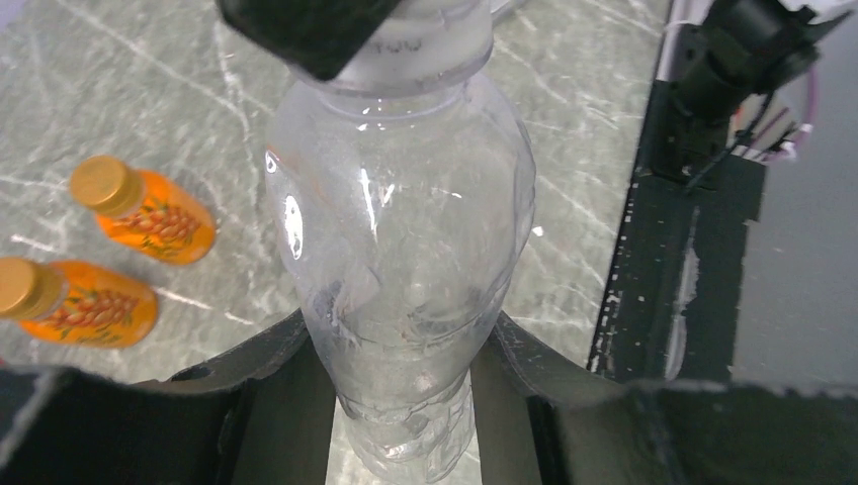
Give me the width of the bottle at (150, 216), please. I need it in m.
0.061 m

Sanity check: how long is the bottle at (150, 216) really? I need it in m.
0.117 m

